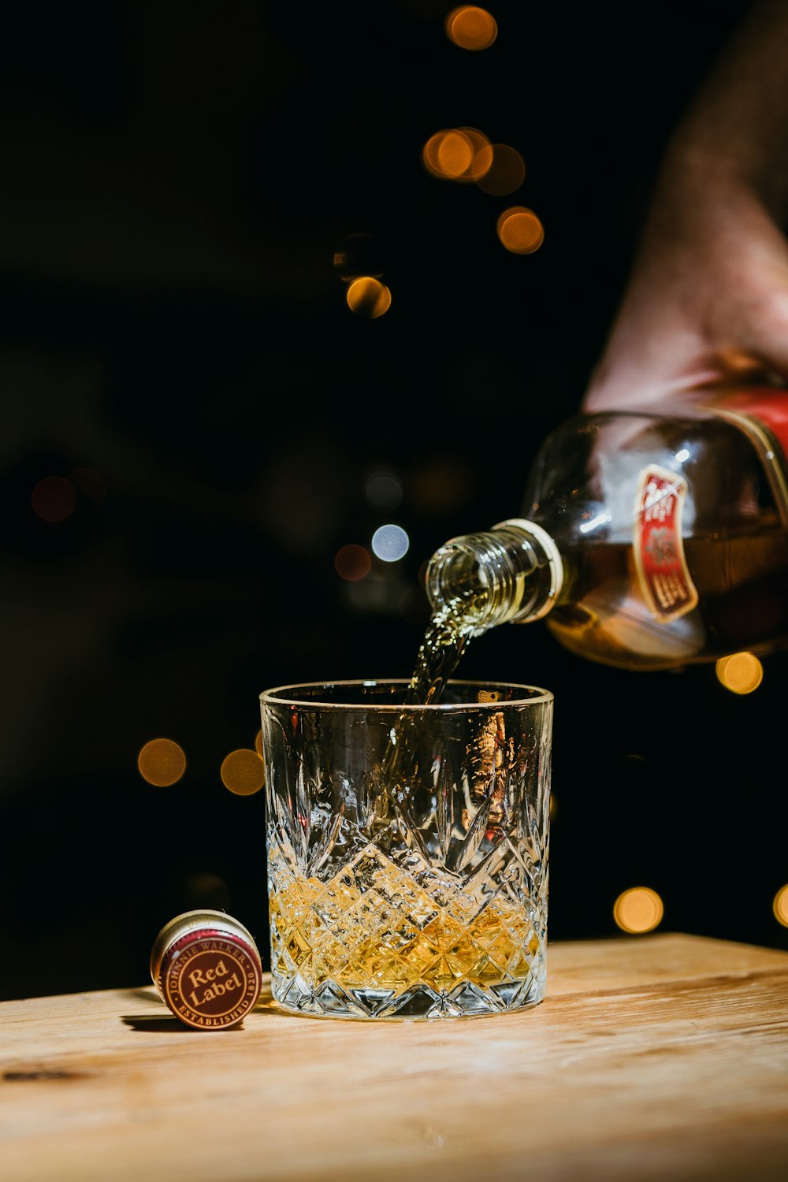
Question: Which is the more distant of the whiskey glass and the bottle label @ x=662, y=544?
Answer: the bottle label

Question: Which is the more distant of the bottle cap and the bottle neck?
Answer: the bottle neck

Question: Depth reading at the glass rim?
Answer: 20.9 inches

Question: Looking at this picture, how long is the bottle label @ x=662, y=544?
Answer: 2.0 inches

Question: How long is it, the glass rim?
Answer: 3.3 inches

Question: what's the real distance the whiskey glass @ x=407, y=848 to the glass rim @ x=402, y=706
Answer: 1.5 inches

